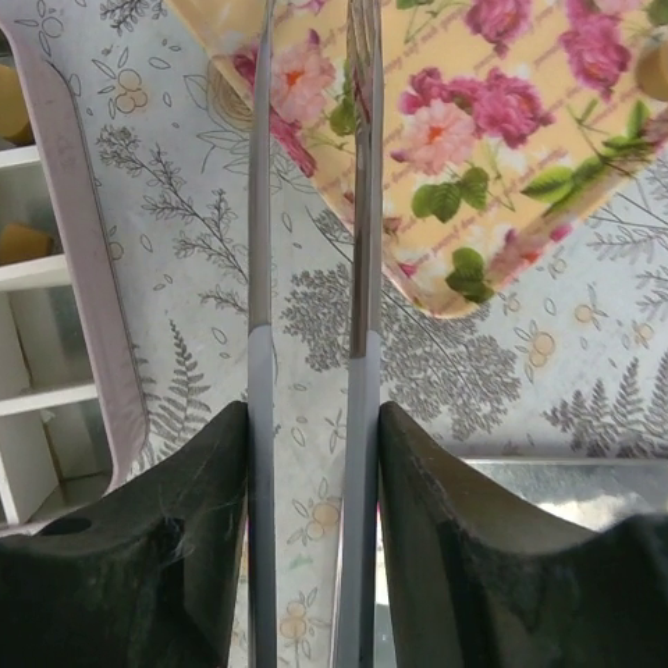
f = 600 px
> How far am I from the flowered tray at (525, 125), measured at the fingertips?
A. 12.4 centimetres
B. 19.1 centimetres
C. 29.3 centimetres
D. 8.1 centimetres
B
